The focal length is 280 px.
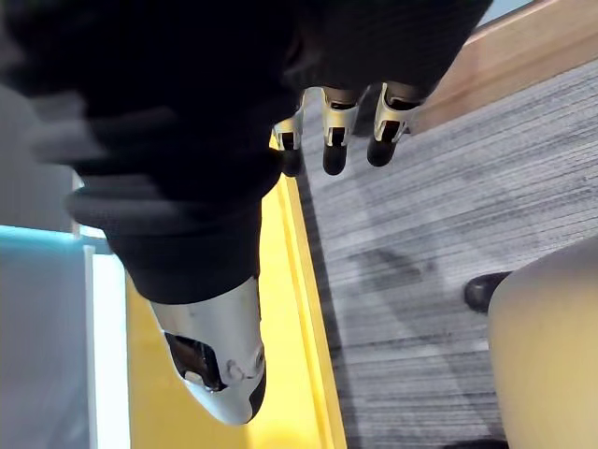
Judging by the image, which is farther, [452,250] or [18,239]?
[18,239]

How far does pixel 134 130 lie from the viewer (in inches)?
1.75

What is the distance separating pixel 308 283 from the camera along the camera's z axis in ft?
1.769

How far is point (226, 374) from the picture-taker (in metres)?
0.071

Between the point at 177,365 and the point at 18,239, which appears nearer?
the point at 177,365

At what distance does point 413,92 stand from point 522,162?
58.3 cm

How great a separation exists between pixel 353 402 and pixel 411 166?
53.2cm

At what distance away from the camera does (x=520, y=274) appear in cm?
15.8

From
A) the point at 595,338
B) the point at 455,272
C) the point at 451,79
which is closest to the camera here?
the point at 595,338

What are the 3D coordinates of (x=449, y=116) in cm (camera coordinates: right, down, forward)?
(32.1, -23.9, 57.8)

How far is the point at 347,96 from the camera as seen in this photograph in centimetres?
12.1

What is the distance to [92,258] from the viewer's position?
92.0 centimetres

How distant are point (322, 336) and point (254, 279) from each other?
50.1 centimetres

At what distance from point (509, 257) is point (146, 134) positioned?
0.639 m

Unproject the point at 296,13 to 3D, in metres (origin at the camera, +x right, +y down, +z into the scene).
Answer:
(0.001, -0.038, 0.049)

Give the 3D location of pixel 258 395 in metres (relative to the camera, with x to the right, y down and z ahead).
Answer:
(-0.010, 0.049, 0.086)

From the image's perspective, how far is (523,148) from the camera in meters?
0.539

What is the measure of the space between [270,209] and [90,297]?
724 mm

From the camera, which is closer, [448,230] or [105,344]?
[448,230]

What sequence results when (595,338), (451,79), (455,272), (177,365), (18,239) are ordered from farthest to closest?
(18,239)
(455,272)
(451,79)
(595,338)
(177,365)

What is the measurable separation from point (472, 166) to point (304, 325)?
0.463 metres

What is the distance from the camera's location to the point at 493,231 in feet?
1.768

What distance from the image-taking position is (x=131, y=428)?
1.959 ft
